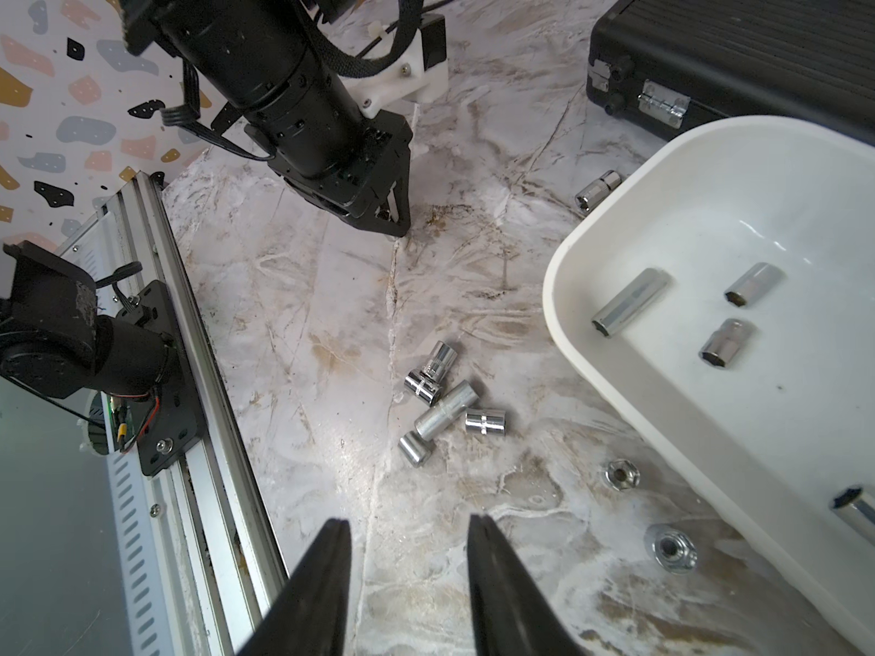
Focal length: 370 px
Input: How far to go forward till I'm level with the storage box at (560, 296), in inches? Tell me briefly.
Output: The approach-axis offset between the TCP and the storage box at (560, 296) is 5 in.
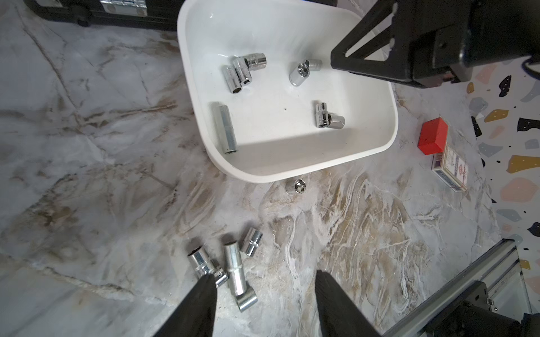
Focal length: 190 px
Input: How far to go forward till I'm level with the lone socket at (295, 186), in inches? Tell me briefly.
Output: The approach-axis offset between the TCP and the lone socket at (295, 186) is 5 in.
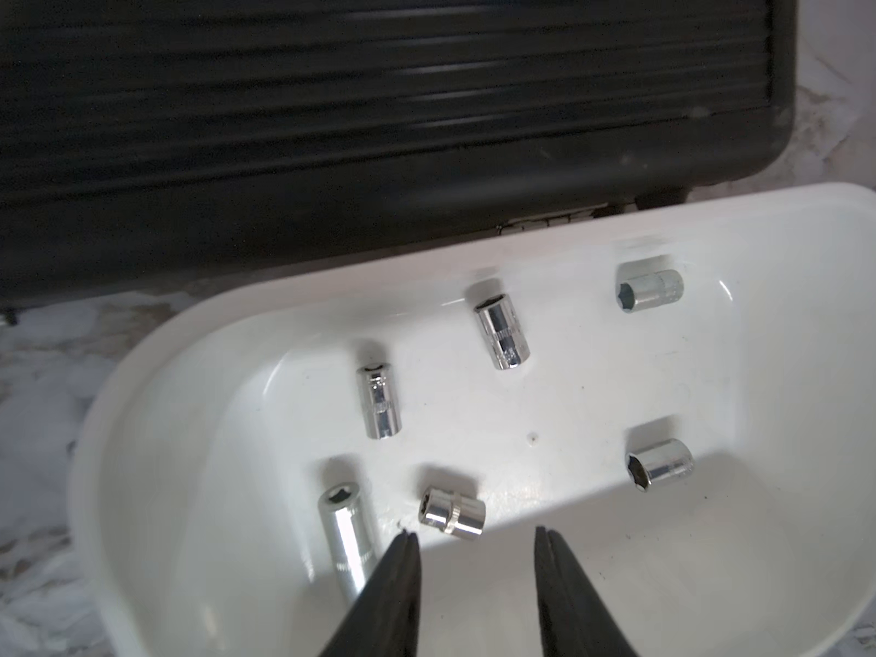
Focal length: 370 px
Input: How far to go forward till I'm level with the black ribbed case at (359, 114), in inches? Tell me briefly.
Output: The approach-axis offset between the TCP and the black ribbed case at (359, 114) is 1 in.
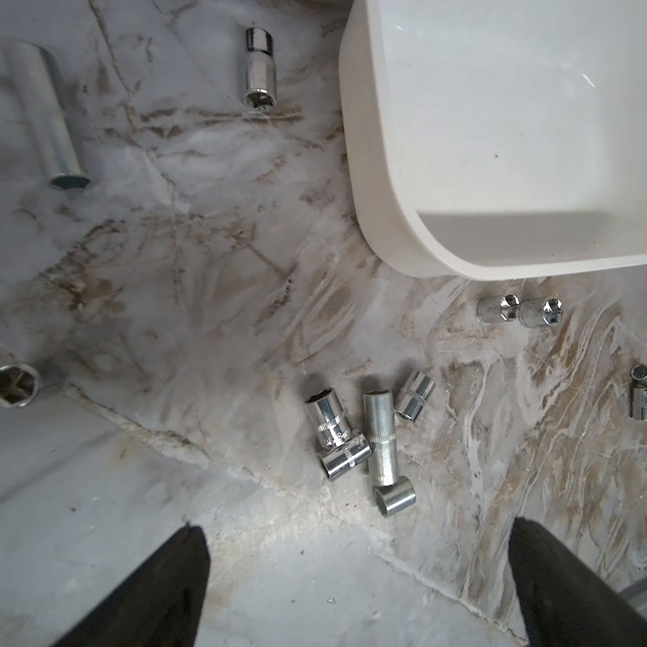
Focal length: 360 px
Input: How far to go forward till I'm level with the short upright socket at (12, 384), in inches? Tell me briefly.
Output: The approach-axis offset between the TCP and the short upright socket at (12, 384) is 2 in.
